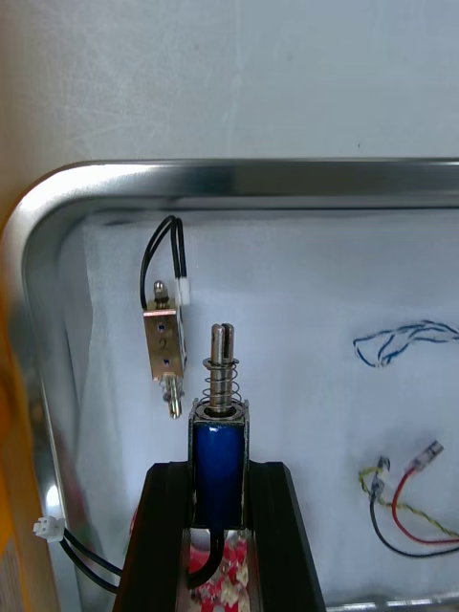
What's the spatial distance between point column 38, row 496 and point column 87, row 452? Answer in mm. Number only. 26
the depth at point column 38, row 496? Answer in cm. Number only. 15.4
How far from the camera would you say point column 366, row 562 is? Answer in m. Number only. 0.207
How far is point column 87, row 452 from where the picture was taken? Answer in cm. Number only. 17.4
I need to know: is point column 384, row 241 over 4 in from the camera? Yes
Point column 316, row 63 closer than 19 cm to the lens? Yes
